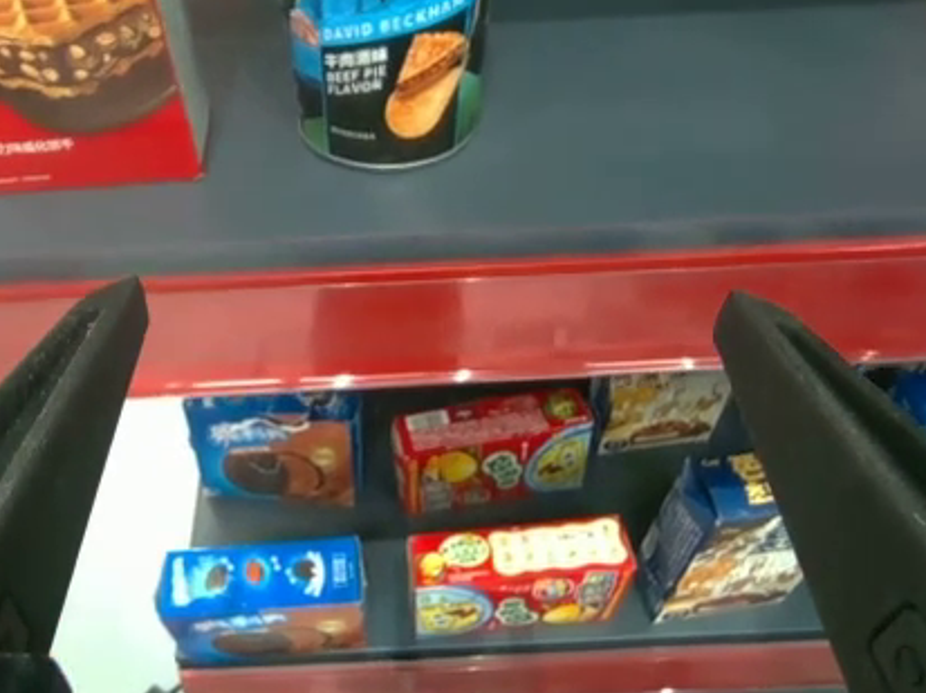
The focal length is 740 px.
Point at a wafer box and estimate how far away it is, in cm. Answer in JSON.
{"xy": [25, 52], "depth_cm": 20.8}
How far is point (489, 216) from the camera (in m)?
0.23
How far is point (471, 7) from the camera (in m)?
0.21
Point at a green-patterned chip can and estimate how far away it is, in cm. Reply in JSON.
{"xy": [382, 41], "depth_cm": 21.5}
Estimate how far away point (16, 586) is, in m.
0.08
